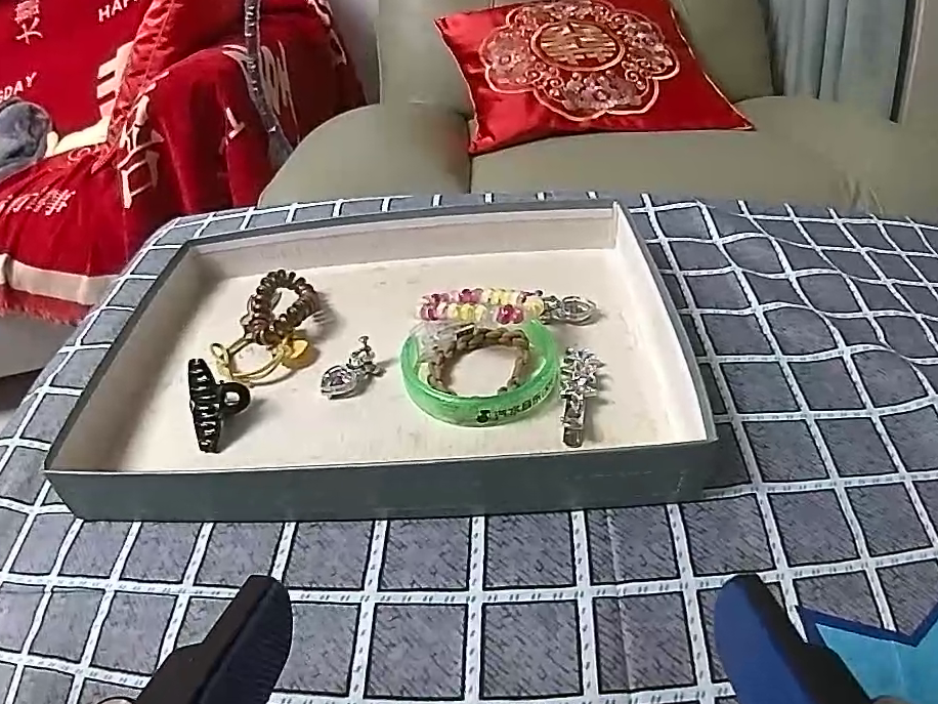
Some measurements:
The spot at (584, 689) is 0.0 centimetres above the tabletop.
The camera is 20.1 centimetres above the tabletop.
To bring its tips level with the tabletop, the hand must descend 8.5 centimetres.
